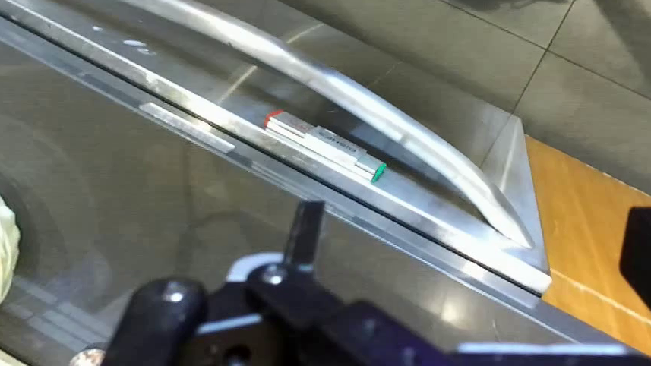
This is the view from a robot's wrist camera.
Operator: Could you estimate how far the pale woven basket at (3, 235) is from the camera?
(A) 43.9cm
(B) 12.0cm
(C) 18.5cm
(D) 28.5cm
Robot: (A) 43.9cm
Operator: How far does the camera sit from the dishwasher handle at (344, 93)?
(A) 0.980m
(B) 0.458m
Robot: (B) 0.458m
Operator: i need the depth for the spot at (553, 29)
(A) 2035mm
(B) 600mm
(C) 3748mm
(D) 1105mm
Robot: (D) 1105mm
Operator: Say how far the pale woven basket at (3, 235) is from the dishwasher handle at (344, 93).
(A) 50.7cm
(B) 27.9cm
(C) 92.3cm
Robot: (B) 27.9cm
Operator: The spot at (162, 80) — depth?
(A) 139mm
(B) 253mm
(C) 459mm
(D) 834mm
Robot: (C) 459mm
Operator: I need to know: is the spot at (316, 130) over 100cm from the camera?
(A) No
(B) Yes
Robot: (A) No
